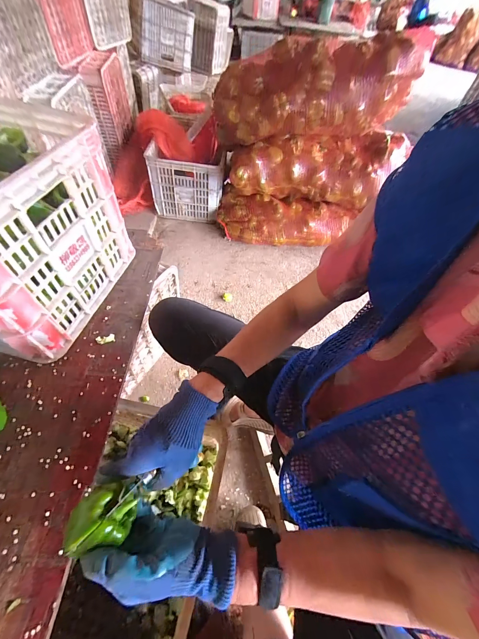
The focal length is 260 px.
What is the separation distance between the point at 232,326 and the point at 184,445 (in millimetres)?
337

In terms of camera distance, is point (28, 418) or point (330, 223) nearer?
point (28, 418)

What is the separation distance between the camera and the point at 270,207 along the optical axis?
1.17 metres

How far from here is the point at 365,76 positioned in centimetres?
86.8

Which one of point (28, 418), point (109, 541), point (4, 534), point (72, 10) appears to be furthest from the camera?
point (72, 10)

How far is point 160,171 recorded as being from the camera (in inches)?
42.56

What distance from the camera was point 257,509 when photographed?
0.64m

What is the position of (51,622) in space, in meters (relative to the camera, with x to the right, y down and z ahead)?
(-0.232, 0.375, 0.317)

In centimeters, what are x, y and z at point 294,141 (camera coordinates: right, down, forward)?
(22.0, -71.3, 102.5)

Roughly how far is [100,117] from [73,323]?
1.09 metres

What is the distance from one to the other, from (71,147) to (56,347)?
1.127ft

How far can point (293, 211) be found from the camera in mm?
1175

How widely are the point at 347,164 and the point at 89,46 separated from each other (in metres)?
1.15

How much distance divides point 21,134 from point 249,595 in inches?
30.72

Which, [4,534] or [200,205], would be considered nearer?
[4,534]

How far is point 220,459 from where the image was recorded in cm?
48.8

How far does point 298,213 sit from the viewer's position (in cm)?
117.2

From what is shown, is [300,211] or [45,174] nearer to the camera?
[45,174]

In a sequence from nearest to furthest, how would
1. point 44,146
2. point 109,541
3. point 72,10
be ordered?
point 109,541, point 44,146, point 72,10

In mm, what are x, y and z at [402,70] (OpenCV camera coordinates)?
(550, -841, 866)

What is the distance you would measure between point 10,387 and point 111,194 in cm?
40.6

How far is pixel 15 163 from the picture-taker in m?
0.46

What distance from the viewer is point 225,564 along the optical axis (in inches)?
10.64
